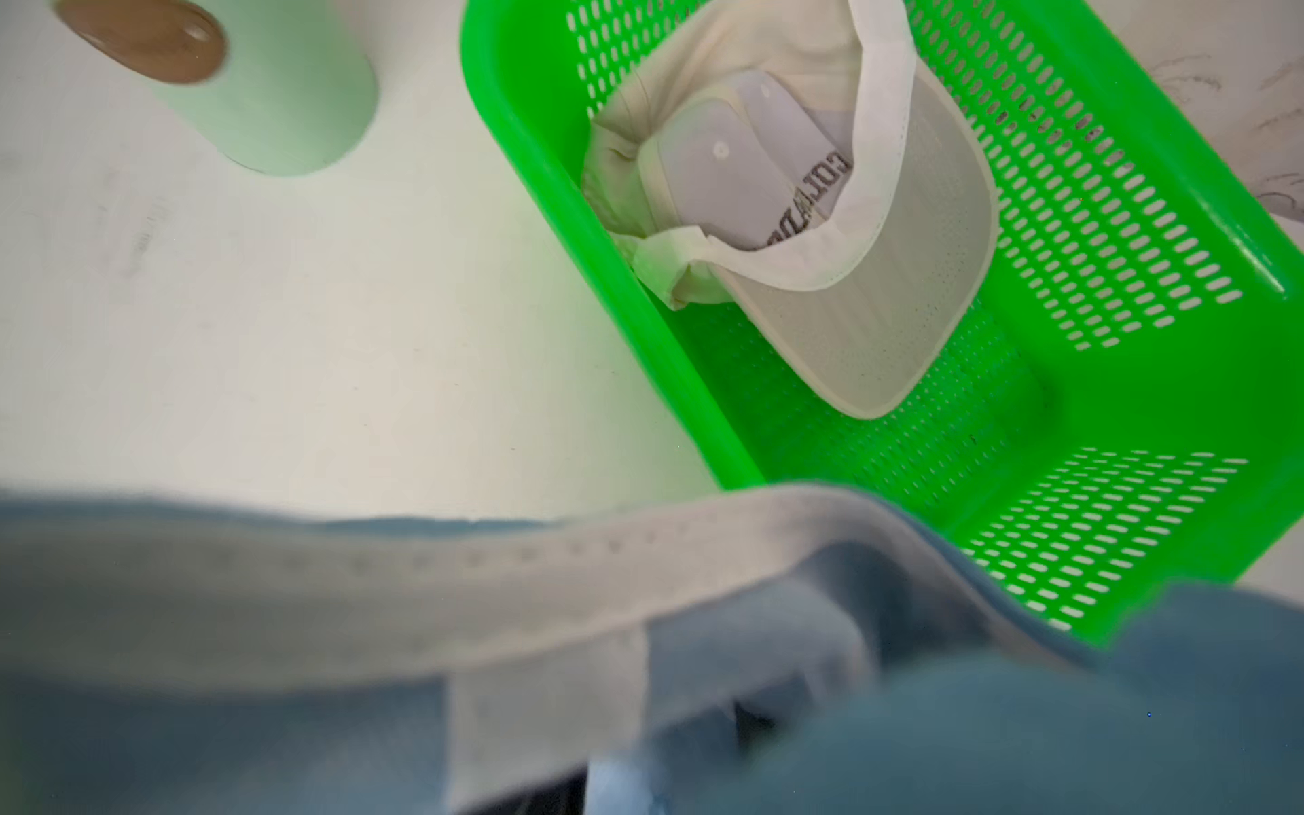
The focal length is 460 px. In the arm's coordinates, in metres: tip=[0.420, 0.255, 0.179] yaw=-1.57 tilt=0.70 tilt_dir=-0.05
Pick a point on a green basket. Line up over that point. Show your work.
Green basket: at (1093, 439)
Where the gripper would land: (647, 575)
Offset right in the picture: about 0.254 m
Offset up in the picture: about 0.071 m
Picture right, in the arm's axes = (cos(yaw), sin(yaw)) = (cos(-1.57), sin(-1.57)) = (0.001, -1.000)
Picture up, in the arm's axes = (-sin(yaw), cos(yaw)) = (1.000, 0.001)
Move = offset right * picture right + offset up * picture up = 0.254 * (0.001, -1.000) + 0.071 * (1.000, 0.001) = (0.071, -0.254) m
New position = tip + move = (0.420, 0.255) + (0.071, -0.254) = (0.491, 0.001) m
Length of the move = sqrt(0.071^2 + (-0.254)^2) = 0.264 m
Already lined up (within 0.02 m)? 0.264 >= 0.02, so no
